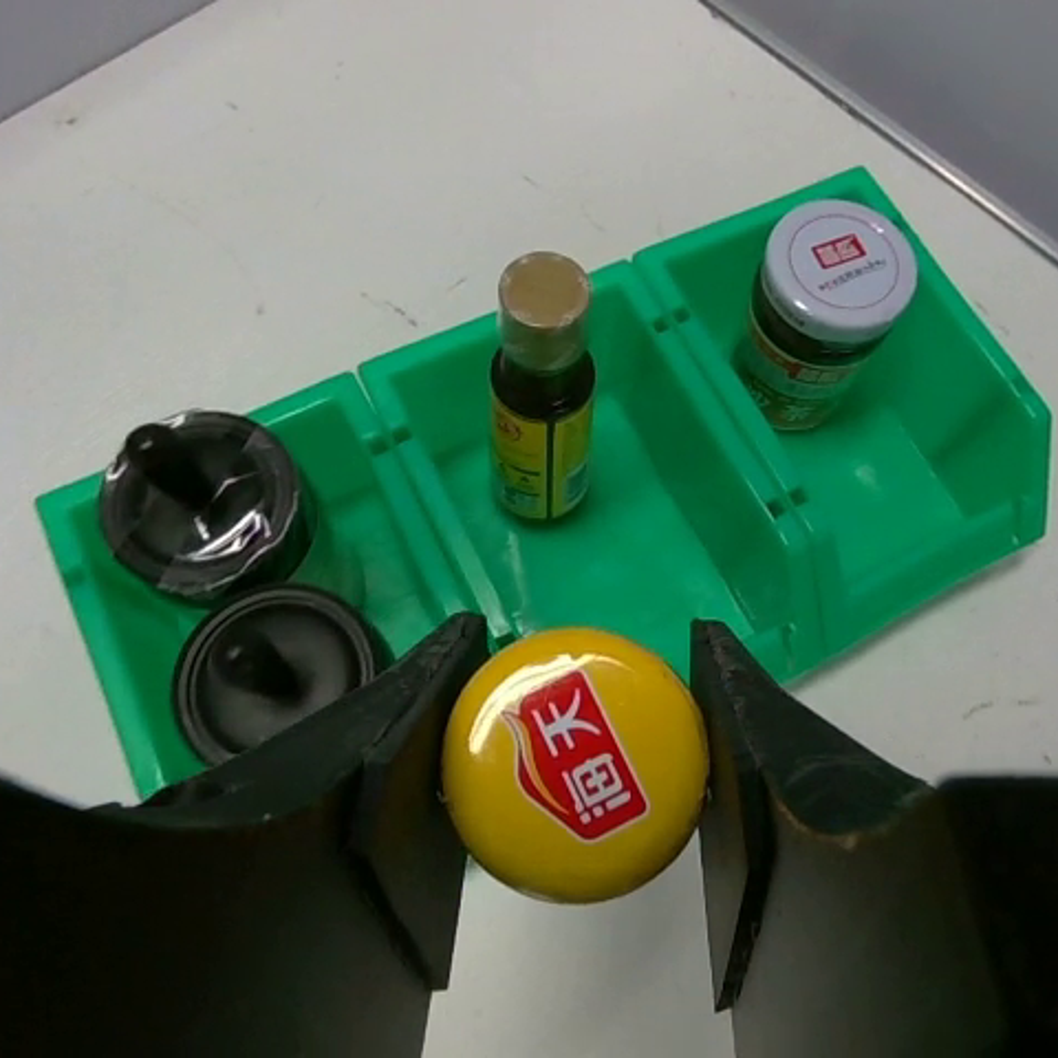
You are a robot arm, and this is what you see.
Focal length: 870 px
**Question:** Edge to edge, how wide is the tan cap located at [545, 292], in m? Just the number.
**Answer:** 0.025

**Question:** I need to know which of the yellow-capped bottle located at [541, 369] and the green divided bin located at [918, 486] is farther from the camera.
**Answer:** green divided bin

**Question:** Between the jar located at [836, 281] and the tan cap located at [545, 292], what's closest to the camera?
**Answer:** tan cap

